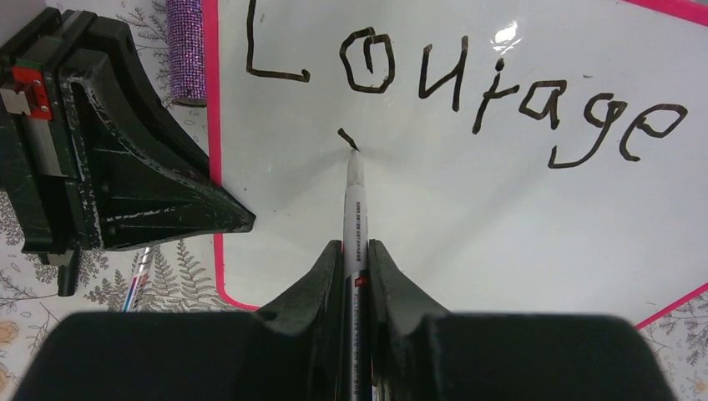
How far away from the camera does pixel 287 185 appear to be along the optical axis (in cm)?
20.4

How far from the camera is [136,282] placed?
0.969 ft

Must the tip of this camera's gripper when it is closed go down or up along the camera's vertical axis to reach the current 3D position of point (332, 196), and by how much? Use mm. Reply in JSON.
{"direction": "up", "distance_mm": 23}

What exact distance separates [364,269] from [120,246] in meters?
0.145

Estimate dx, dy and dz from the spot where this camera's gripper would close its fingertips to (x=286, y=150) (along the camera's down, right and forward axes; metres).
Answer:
(-0.046, -0.036, 0.038)

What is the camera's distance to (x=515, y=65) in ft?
0.502

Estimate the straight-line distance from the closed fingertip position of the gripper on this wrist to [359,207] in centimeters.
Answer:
1.8

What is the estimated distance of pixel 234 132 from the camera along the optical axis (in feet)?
0.591

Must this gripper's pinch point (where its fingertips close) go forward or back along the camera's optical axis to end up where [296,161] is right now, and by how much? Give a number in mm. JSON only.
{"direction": "forward", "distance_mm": 43}

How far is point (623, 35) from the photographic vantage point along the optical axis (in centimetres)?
14.4

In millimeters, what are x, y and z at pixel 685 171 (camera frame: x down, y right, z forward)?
(-18, 176, 191)

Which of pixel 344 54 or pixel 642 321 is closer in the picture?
pixel 344 54

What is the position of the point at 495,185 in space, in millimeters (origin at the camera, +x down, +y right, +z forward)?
(-11, 77, 200)

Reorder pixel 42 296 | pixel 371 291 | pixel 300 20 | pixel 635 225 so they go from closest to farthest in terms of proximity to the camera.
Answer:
pixel 371 291 < pixel 300 20 < pixel 635 225 < pixel 42 296

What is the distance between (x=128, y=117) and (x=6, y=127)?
3.9 centimetres

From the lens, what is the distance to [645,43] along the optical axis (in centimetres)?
14.5

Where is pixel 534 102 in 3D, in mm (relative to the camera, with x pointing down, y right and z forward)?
(-47, 81, 165)

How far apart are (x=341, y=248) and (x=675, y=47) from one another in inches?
6.26

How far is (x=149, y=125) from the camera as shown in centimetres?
18.0

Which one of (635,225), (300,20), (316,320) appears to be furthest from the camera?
(635,225)

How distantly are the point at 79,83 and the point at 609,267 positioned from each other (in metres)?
0.317

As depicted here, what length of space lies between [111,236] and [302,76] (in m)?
0.133

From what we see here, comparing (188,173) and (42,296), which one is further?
(42,296)

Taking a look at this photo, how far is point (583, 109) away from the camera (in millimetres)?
167

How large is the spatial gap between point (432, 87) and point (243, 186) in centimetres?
11.6

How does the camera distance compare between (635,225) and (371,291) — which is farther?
(635,225)

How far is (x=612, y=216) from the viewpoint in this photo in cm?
21.6
